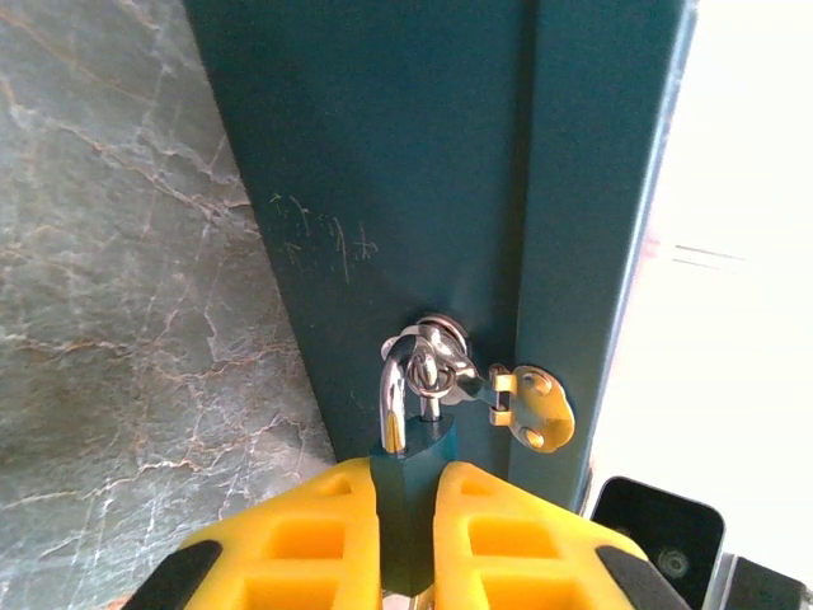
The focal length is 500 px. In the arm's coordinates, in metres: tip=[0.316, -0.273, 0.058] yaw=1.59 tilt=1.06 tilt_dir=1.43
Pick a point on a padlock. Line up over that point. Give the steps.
Padlock: at (409, 477)
Spot straight below the gripper: (228, 403)
Error right in the image ≈ -0.007 m (measured in the arm's xy plane; from this camera angle, the point appears right of the landing spot)
Error up in the image ≈ 0.014 m (measured in the arm's xy plane; from this camera angle, the point appears below the landing spot)
Image right, in the arm's axes = (cos(yaw), sin(yaw)) = (cos(1.59), sin(1.59)) = (-0.019, 1.000)
Image up, in the arm's axes = (-sin(yaw), cos(yaw)) = (-1.000, -0.019)
Move = error right * image right + error up * image up = -0.007 * (-0.019, 1.000) + 0.014 * (-1.000, -0.019) = (-0.014, -0.007) m
Goal = tip + move = (0.316, -0.273) + (-0.014, -0.007) = (0.302, -0.280) m
Distance to move = sqrt((-0.014)^2 + (-0.007)^2) = 0.016 m
Lined up before moving (within 0.02 m)? 0.016 < 0.02, so yes
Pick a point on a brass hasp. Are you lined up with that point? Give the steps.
Brass hasp: at (535, 407)
Spot straight below the gripper: (228, 403)
Error right in the image ≈ 0.014 m
Error up in the image ≈ 0.018 m
Image right, in the arm's axes = (cos(yaw), sin(yaw)) = (cos(1.59), sin(1.59)) = (-0.019, 1.000)
Image up, in the arm's axes = (-sin(yaw), cos(yaw)) = (-1.000, -0.019)
Move = error right * image right + error up * image up = 0.014 * (-0.019, 1.000) + 0.018 * (-1.000, -0.019) = (-0.018, 0.014) m
Goal = tip + move = (0.316, -0.273) + (-0.018, 0.014) = (0.298, -0.259) m
Distance to move = sqrt((-0.018)^2 + 0.014^2) = 0.023 m
Lined up (within 0.02 m)? 0.023 >= 0.02, so no
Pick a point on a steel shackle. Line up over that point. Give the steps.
Steel shackle: at (393, 400)
Spot straight below the gripper: (228, 403)
Error right in the image ≈ -0.001 m
Error up in the image ≈ 0.022 m
Image right, in the arm's axes = (cos(yaw), sin(yaw)) = (cos(1.59), sin(1.59)) = (-0.019, 1.000)
Image up, in the arm's axes = (-sin(yaw), cos(yaw)) = (-1.000, -0.019)
Move = error right * image right + error up * image up = -0.001 * (-0.019, 1.000) + 0.022 * (-1.000, -0.019) = (-0.022, -0.001) m
Goal = tip + move = (0.316, -0.273) + (-0.022, -0.001) = (0.294, -0.274) m
Distance to move = sqrt((-0.022)^2 + (-0.001)^2) = 0.022 m
Lined up before moving (within 0.02 m)? 0.022 >= 0.02, so no
